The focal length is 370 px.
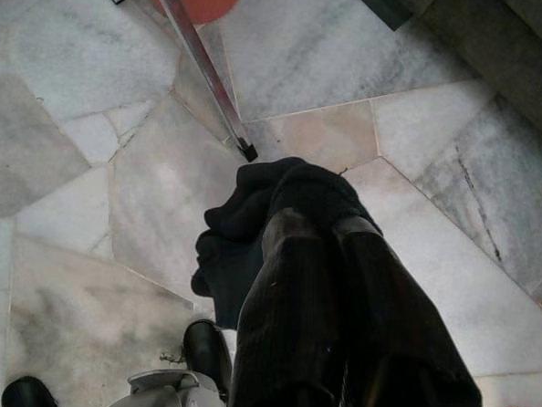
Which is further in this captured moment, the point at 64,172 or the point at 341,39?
the point at 341,39

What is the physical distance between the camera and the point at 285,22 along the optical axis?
718mm

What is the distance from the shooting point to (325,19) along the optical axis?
0.725m

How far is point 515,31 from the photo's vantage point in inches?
21.74

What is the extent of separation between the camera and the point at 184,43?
47.6cm

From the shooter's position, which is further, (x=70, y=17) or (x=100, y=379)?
(x=70, y=17)

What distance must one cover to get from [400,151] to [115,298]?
0.592 m

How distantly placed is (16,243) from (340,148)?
615 mm

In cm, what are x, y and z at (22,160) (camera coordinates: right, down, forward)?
(-46.0, -8.0, 66.9)

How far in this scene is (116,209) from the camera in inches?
26.12

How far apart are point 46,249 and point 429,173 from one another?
0.723m

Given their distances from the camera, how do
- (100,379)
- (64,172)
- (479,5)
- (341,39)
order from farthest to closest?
1. (341,39)
2. (64,172)
3. (100,379)
4. (479,5)

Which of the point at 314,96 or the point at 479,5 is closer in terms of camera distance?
the point at 479,5

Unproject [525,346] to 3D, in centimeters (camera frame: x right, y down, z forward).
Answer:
(45.8, 25.8, 67.2)

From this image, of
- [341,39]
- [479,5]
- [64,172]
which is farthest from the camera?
[341,39]

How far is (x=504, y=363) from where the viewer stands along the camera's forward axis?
2.181 feet

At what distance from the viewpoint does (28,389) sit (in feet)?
1.947

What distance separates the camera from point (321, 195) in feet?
0.340

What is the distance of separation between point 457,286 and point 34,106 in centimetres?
85.9

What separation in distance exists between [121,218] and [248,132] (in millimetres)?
280

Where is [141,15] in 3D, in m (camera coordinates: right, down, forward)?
(-0.252, -0.368, 0.712)

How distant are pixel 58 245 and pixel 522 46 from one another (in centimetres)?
82.5

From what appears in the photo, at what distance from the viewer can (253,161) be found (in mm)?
686
